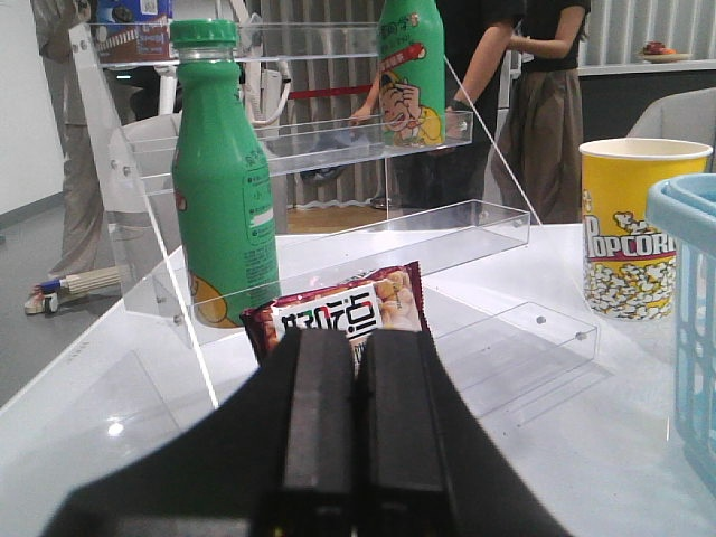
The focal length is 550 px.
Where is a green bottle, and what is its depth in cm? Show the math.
Position in the image: (219, 168)
Endpoints: (174, 177), (267, 166)
Size in the image = √((267 - 174)² + (177 - 166)²) = 94 px
Actual size ≈ 6.2 cm
Distance from the camera = focal length · actual size / size in the image = 550 · 6.2 / 94 = 36.3 cm
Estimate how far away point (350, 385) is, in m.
0.096
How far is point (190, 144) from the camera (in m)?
0.359
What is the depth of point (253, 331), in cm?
35.5
